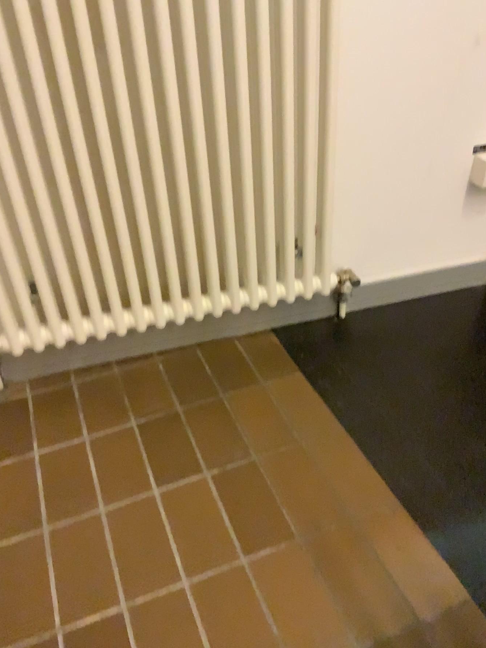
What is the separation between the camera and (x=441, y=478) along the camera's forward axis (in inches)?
43.5

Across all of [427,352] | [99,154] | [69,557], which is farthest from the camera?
[427,352]

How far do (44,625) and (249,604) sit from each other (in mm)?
328

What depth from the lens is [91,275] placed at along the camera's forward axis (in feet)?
4.29

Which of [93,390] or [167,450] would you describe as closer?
[167,450]

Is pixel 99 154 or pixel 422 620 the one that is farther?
pixel 99 154

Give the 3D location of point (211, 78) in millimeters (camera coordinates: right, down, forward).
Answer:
(-63, -488, 1169)

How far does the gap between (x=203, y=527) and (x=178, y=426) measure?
0.83ft

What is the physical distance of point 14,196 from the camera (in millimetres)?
1166

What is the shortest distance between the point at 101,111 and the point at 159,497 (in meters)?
0.73

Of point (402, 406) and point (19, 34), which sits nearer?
point (19, 34)

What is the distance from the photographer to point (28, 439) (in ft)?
4.12

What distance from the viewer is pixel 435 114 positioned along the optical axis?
1.37 meters

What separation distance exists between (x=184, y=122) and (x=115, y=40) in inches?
7.4

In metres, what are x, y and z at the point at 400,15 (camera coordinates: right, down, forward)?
(0.33, -0.65, 1.23)

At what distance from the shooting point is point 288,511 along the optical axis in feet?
3.55

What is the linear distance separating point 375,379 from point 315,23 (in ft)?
2.48

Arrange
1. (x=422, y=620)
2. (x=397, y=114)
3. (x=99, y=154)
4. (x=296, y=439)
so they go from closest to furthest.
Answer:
(x=422, y=620)
(x=99, y=154)
(x=296, y=439)
(x=397, y=114)

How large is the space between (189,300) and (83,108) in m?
0.48

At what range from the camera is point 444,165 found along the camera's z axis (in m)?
1.44

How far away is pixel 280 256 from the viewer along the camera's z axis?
136cm

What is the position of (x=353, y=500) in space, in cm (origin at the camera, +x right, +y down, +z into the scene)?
(21, 33, 110)

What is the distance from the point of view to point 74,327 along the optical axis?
1.34 m
